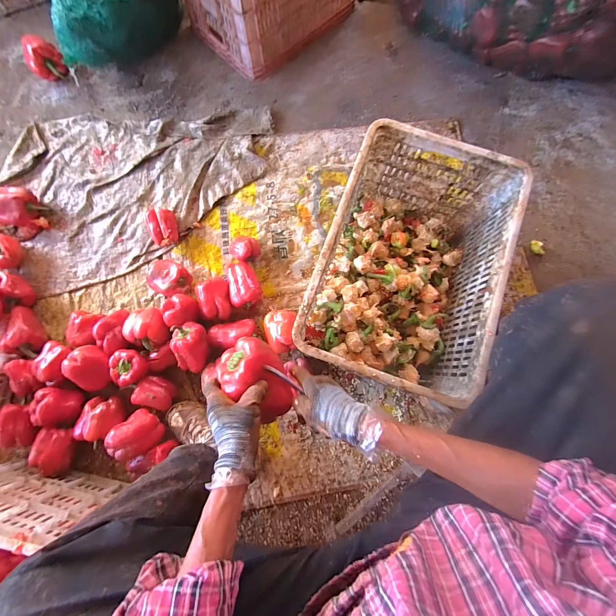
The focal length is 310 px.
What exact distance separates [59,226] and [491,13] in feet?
4.779

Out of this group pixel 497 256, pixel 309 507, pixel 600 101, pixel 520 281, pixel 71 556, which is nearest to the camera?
pixel 71 556

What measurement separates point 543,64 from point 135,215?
1.361 meters

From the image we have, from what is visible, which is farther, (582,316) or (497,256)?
(497,256)

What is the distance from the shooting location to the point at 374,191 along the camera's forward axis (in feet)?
2.849

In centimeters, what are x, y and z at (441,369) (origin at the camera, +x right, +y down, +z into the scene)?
(30.6, 14.0, 70.4)

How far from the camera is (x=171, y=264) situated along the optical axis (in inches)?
32.47

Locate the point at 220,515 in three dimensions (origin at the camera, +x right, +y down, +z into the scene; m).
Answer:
(-0.097, 0.230, 0.346)

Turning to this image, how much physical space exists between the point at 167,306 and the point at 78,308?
12.32 inches

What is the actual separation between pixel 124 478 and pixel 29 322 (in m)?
0.474

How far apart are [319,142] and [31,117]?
0.932m

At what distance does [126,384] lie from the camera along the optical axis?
2.483 feet

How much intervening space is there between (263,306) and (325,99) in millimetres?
728

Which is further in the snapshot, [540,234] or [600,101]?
[600,101]

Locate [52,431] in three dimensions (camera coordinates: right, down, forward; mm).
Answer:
(-602, 290, 735)

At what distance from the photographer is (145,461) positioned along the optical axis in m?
0.747

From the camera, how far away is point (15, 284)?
814 mm

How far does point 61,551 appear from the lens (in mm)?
348

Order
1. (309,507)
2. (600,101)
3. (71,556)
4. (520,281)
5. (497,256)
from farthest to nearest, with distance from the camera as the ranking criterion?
(600,101) > (520,281) > (309,507) > (497,256) > (71,556)

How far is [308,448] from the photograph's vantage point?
2.598 ft

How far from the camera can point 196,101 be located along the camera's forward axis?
100.2 cm

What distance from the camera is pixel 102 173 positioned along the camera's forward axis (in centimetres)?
94.4

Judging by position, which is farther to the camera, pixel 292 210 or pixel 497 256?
pixel 292 210
